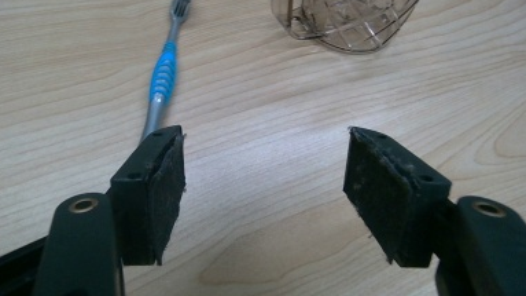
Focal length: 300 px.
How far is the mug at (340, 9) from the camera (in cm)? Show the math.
Actual size ≈ 8.5 cm
Edge pixels: (272, 9), (412, 9)
Apparent size = 412 - 272 = 140 px
Distance from the camera = focal length × actual size / apparent size = 300 × 8.5 / 140 = 18.2 cm
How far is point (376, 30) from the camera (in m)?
0.187
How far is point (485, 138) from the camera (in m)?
0.175
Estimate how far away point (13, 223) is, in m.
0.134
